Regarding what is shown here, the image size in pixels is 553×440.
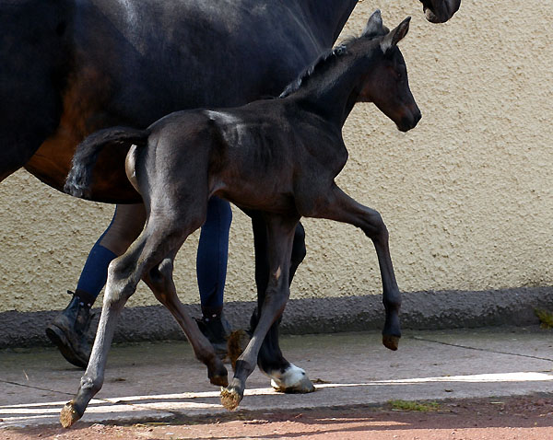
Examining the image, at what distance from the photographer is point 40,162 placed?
777 cm

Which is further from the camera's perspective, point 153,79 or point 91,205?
point 91,205

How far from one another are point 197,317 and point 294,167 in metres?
4.02

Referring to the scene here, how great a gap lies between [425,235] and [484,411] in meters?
4.52

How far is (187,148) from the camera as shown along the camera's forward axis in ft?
22.2

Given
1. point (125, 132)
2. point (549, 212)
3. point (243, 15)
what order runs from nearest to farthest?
point (125, 132)
point (243, 15)
point (549, 212)

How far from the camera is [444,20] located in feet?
32.4

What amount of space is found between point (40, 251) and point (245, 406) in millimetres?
3318

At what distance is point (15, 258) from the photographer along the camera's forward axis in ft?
35.0

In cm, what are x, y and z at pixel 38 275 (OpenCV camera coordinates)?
(-136, 32, 1077)

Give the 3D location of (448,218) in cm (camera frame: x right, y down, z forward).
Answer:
(112, -1, 1222)

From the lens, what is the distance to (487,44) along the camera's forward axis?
1222cm

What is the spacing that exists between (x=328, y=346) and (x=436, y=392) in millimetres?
2787

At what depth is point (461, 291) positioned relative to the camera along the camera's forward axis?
12.3 meters

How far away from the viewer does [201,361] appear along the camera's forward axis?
743cm

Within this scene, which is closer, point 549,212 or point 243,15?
point 243,15

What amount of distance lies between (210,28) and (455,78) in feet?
14.6

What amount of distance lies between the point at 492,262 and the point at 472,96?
1.13 m

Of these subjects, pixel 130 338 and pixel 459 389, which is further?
pixel 130 338

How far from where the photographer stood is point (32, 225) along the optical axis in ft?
35.3

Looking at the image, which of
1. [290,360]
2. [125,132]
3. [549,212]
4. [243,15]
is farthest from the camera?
[549,212]

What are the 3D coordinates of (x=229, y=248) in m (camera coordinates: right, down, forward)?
(-0.29, 0.18, 11.44)

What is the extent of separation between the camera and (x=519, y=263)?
12.6 m
